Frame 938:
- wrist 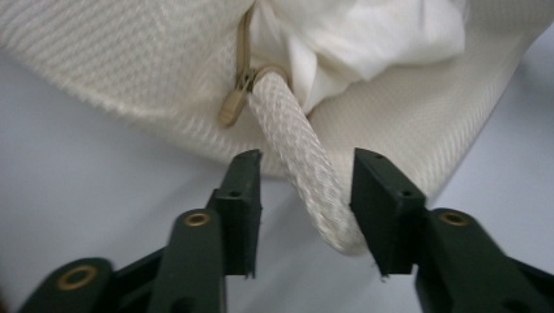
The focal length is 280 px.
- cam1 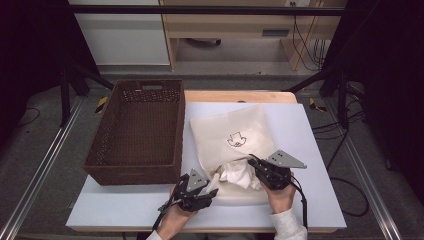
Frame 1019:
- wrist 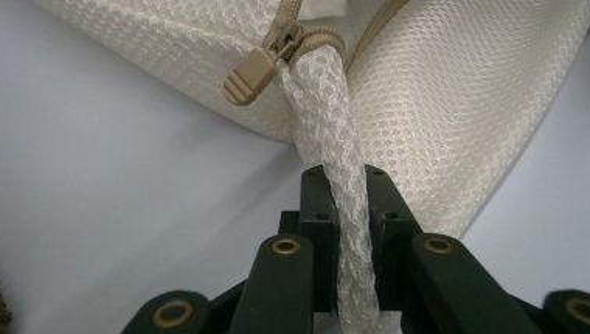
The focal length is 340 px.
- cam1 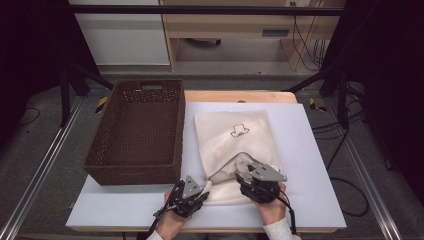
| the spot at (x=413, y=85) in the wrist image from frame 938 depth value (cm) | 18.5 |
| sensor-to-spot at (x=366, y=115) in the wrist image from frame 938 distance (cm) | 17.3 |
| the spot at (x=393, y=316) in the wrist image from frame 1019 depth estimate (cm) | 8.4 |
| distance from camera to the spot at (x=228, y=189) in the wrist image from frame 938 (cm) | 7.8 |
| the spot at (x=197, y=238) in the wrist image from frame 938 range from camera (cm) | 6.3 |
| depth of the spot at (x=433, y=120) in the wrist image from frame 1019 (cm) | 12.8 |
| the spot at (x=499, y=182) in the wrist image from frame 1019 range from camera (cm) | 12.3 |
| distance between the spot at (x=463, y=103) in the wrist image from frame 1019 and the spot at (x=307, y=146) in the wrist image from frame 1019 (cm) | 8.3 |
